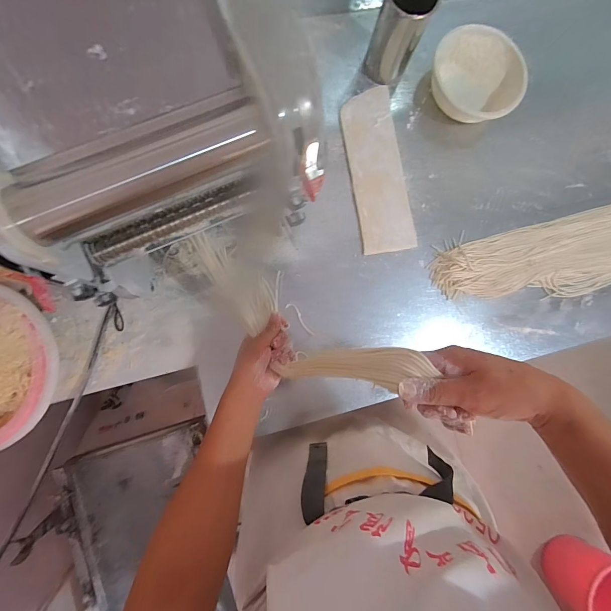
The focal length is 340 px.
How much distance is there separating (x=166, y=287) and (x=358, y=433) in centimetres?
45.1

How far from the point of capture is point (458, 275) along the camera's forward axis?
68.0cm

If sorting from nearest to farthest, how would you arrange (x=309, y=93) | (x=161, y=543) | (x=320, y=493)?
1. (x=309, y=93)
2. (x=161, y=543)
3. (x=320, y=493)

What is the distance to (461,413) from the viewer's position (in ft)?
1.112

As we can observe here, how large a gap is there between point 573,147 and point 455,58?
330 millimetres

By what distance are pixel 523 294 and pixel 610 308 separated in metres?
0.204

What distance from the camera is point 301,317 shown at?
25.53 inches

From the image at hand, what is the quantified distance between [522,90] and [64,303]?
0.983 meters

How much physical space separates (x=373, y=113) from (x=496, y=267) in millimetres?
406

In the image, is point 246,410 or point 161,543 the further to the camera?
point 246,410

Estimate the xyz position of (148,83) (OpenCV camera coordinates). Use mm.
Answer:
(-151, -213, 323)

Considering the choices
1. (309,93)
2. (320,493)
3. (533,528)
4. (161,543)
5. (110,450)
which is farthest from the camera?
(533,528)

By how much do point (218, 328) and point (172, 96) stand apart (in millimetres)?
383

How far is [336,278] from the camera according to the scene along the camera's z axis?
66.0 centimetres

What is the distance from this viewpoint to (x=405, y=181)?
27.31 inches

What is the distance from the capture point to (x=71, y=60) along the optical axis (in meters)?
0.301

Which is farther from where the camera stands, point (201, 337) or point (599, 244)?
point (599, 244)

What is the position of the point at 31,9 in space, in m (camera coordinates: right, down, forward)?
(-0.231, -0.250, 0.284)

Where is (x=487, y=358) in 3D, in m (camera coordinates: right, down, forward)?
(0.172, 0.050, 0.319)

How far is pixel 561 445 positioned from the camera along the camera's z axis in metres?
0.322

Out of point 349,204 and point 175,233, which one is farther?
point 349,204

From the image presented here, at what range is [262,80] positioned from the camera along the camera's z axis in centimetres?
28.8

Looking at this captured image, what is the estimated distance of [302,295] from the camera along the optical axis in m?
0.650
